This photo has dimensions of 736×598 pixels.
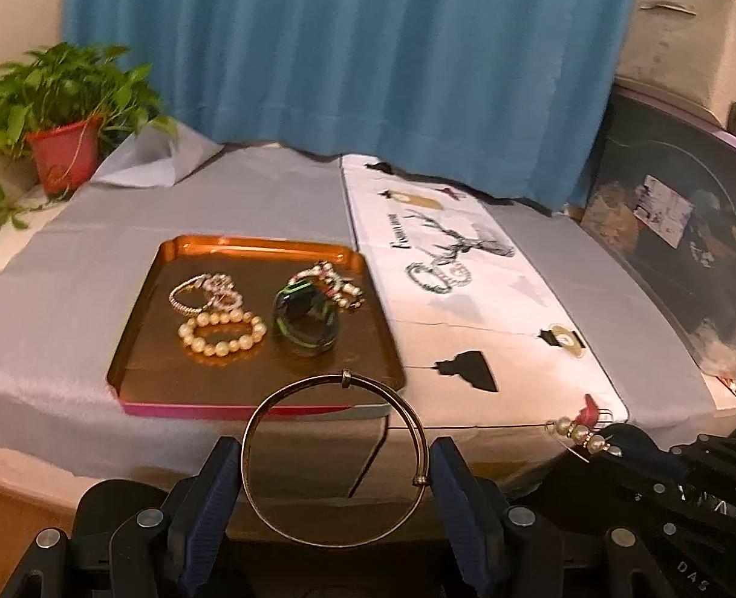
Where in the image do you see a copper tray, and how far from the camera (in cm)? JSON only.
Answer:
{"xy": [218, 381], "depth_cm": 28.7}

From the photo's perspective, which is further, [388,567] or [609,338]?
[388,567]

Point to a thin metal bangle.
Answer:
(345, 381)

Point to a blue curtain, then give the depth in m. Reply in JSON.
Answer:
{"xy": [338, 45], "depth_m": 0.629}

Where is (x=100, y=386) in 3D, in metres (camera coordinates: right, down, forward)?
(-0.225, 0.067, 0.249)

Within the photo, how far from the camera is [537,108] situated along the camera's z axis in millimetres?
695

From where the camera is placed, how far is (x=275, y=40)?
63.6cm

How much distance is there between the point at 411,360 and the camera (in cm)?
35.8

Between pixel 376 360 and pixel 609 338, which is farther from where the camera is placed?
pixel 609 338

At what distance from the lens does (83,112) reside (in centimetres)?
45.9

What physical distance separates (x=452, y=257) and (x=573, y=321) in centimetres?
21.1

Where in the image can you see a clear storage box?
[701,251]

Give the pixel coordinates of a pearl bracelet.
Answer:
(222,332)

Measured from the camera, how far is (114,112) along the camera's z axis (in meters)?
0.490

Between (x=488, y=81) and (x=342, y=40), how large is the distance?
12.36 inches

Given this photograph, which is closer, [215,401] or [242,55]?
[215,401]

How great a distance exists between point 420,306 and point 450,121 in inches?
20.33

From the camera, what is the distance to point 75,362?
25.9cm

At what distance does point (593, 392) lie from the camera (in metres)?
0.384

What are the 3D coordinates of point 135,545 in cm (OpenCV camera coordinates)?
(-4.7, 4.9, 5.2)

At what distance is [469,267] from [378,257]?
0.475 feet

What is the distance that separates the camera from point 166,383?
0.894 ft

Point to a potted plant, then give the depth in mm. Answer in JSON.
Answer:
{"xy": [63, 148], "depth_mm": 439}
